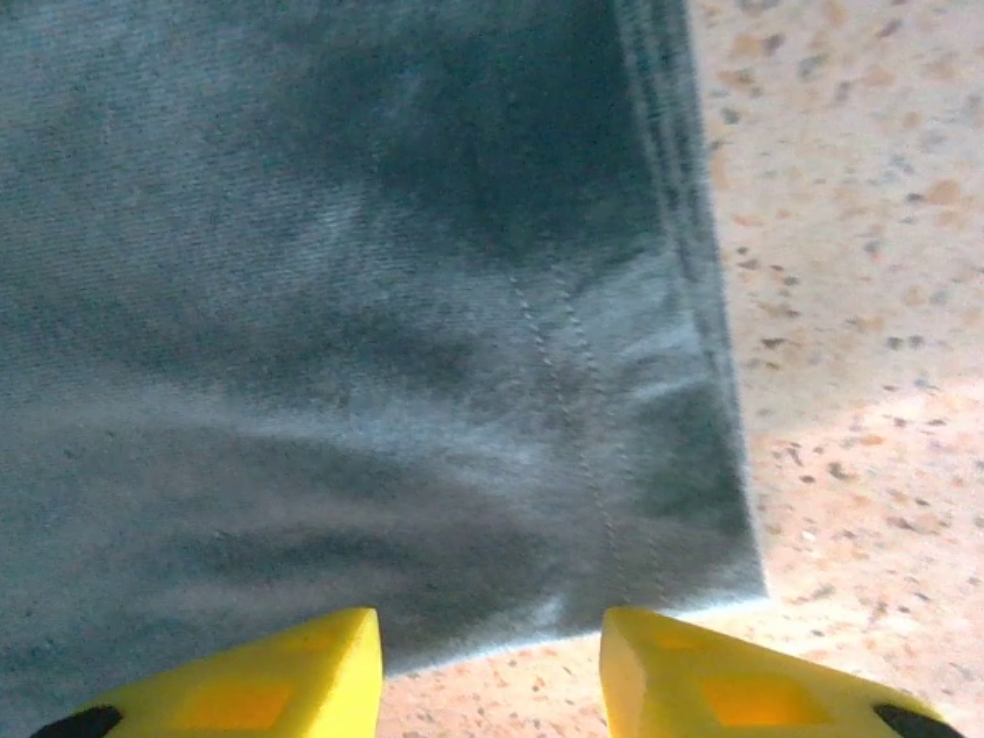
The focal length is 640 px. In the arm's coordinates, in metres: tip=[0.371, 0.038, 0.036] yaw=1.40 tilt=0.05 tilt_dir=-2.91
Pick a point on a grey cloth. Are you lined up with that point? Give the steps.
Grey cloth: pixel (337, 287)
Going straight down, the gripper lands at: (490, 535)
Gap right in the picture ≈ -0.022 m
Gap up in the picture ≈ 0.047 m
Picture right, in the arm's axes = (cos(yaw), sin(yaw)) = (cos(1.40), sin(1.40)) = (0.170, 0.985)
Picture up, in the arm's axes = (-sin(yaw), cos(yaw)) = (-0.985, 0.170)
Move = gap right * picture right + gap up * picture up = -0.022 * (0.170, 0.985) + 0.047 * (-0.985, 0.170) = (-0.050, -0.014) m
New position = tip + move = (0.371, 0.038) + (-0.050, -0.014) = (0.321, 0.024) m
Length of the move = sqrt((-0.050)^2 + (-0.014)^2) = 0.052 m
Lined up (within 0.02 m)? 0.052 >= 0.02, so no
